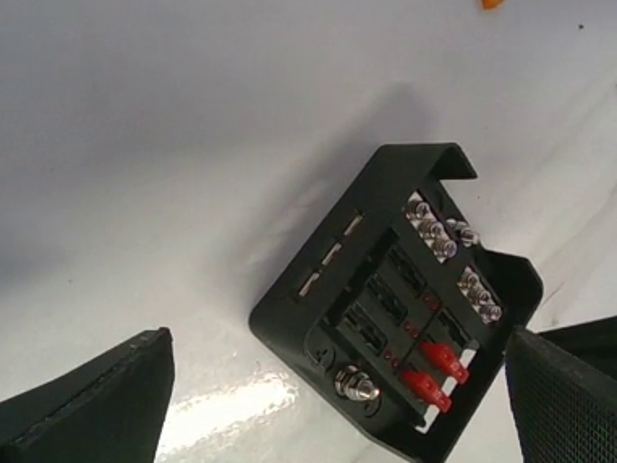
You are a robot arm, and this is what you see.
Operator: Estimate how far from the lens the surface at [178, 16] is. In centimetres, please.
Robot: 18.9 cm.
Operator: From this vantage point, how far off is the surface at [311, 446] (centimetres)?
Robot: 23.8 cm.
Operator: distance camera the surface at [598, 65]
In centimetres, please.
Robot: 31.5 cm.
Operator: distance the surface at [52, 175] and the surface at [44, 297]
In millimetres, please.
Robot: 33 mm.
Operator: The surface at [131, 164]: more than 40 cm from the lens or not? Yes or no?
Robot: No.
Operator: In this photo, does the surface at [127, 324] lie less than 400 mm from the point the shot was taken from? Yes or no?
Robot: Yes.
